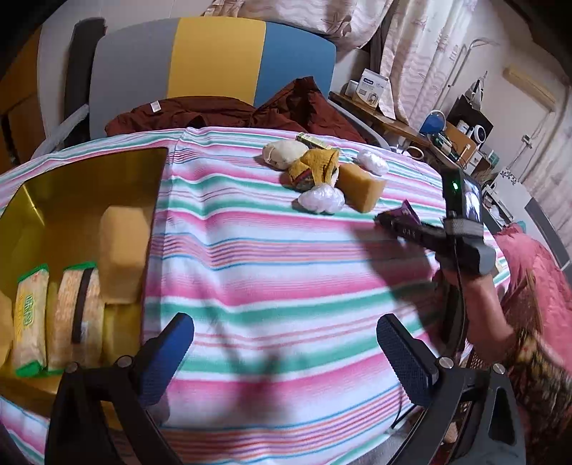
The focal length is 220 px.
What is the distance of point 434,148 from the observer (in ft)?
4.382

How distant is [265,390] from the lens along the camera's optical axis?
0.143 m

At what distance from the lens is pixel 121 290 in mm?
133

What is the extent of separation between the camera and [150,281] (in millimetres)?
129

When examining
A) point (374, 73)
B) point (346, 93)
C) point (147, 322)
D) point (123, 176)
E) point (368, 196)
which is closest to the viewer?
point (147, 322)

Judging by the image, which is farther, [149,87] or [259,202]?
[149,87]

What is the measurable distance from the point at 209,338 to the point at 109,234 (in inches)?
4.32

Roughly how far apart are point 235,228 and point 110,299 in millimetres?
148

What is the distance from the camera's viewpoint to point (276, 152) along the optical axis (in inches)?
12.26

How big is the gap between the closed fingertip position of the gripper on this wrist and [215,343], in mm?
71

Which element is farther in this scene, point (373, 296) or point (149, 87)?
point (149, 87)

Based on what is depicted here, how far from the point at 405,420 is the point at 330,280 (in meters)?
0.174

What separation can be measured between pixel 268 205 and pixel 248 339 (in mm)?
166

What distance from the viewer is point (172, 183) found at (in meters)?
0.252

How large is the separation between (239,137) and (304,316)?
1.160 ft

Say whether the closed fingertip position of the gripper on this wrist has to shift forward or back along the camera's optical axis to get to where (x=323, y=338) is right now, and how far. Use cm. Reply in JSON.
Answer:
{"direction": "forward", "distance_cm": 4.9}

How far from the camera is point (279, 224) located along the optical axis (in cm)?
25.4

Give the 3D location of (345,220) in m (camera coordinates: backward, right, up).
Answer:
(-0.298, 0.086, 0.042)

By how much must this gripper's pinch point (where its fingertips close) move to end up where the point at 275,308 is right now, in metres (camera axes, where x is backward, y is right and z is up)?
(-0.058, -0.007, -0.016)

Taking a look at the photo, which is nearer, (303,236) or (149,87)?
(303,236)

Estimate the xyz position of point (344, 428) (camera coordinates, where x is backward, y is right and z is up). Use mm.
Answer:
(-135, 51, -150)

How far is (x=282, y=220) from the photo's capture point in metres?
0.259

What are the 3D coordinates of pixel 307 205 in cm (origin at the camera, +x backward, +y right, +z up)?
(-27.4, 3.0, 5.7)

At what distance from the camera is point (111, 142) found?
29.1 cm

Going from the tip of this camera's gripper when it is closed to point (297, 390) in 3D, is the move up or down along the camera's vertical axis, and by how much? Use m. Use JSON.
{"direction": "down", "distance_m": 0.075}

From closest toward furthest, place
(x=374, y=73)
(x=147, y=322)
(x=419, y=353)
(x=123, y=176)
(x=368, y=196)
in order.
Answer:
(x=419, y=353) → (x=147, y=322) → (x=123, y=176) → (x=368, y=196) → (x=374, y=73)

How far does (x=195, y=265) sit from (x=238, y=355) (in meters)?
0.089
